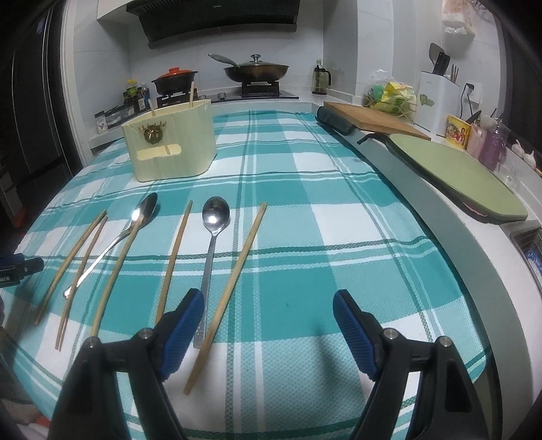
Looking through the camera, the spot at pixel (288, 89) is about 107.9 cm away.
In the real scene, the spot at pixel (287, 351) and the spot at pixel (333, 199) are separated by 21.2 cm, point to point.
The distance of the spot at pixel (91, 189) from the spot at pixel (288, 89) is about 121.8 cm.
Relative to the camera, the spot at pixel (300, 269) sits at a depth of 19.7 cm.
Relative to the camera, the spot at pixel (287, 351) sits at a depth of 13.9 cm.
Between the spot at pixel (415, 214) and the spot at pixel (304, 372), the nearer to the camera turns out to be the spot at pixel (304, 372).
In this image, the depth of the spot at pixel (91, 189) is roughly 35.6 cm.
